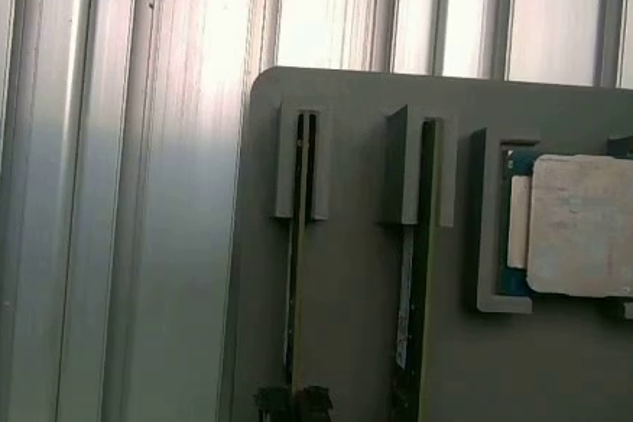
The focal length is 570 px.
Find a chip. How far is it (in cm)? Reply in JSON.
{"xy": [583, 226], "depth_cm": 17.5}
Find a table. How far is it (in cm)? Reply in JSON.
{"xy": [84, 223], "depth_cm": 19.1}
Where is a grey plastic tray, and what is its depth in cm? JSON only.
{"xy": [351, 338], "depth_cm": 18.6}
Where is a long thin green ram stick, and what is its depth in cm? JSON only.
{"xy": [294, 253], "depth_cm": 18.3}
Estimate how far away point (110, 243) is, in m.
0.191
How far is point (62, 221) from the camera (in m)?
0.191
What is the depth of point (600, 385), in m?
0.188
